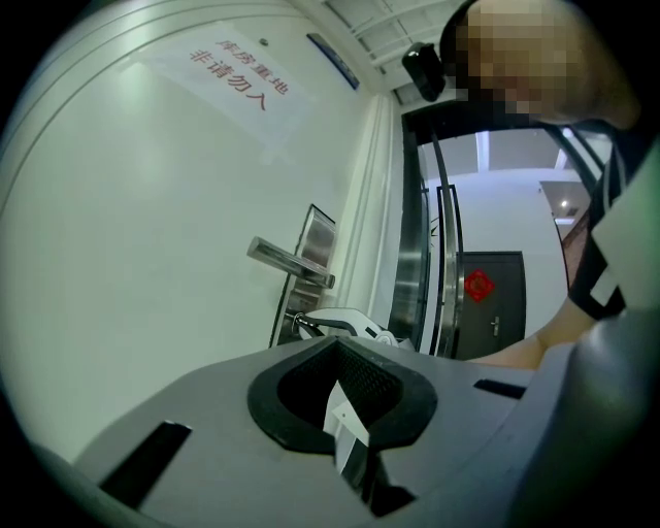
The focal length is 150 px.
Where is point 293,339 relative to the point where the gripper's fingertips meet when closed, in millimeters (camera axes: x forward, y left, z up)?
(119, 70, -70)

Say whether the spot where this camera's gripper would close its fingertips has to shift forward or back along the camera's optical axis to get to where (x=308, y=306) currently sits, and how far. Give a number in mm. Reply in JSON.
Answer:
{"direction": "forward", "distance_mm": 146}

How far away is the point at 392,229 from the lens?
49.6 centimetres

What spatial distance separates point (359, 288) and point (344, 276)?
4.3cm

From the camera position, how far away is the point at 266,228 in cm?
21.3

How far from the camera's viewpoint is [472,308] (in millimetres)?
2378

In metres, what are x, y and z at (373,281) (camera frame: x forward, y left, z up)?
(0.342, -0.093, -0.041)

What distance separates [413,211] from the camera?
0.598 m

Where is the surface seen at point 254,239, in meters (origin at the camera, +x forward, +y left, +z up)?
(0.145, 0.078, 0.023)

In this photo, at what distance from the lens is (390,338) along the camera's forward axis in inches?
6.47

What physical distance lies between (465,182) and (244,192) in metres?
5.134

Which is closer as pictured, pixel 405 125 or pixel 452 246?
pixel 452 246

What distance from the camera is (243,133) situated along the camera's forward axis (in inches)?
6.82

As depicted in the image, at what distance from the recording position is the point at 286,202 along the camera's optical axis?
23.7cm

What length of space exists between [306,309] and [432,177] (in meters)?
4.743

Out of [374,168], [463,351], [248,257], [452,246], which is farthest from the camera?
[463,351]

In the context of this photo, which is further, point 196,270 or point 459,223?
point 459,223

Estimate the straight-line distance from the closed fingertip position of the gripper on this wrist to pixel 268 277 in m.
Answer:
0.150

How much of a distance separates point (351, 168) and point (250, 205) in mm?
293

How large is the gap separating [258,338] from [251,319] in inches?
1.29

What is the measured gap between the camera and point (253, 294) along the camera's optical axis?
7.82 inches

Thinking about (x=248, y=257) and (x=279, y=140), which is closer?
(x=248, y=257)

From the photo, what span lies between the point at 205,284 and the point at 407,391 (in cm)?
21.1

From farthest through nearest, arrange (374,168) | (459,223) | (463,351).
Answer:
1. (463,351)
2. (459,223)
3. (374,168)

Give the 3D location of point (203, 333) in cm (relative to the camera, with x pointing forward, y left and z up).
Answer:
(14.7, 15.6, -8.6)

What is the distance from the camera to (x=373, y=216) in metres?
0.364

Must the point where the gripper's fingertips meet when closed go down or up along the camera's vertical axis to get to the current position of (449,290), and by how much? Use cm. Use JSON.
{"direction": "down", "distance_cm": 3.6}
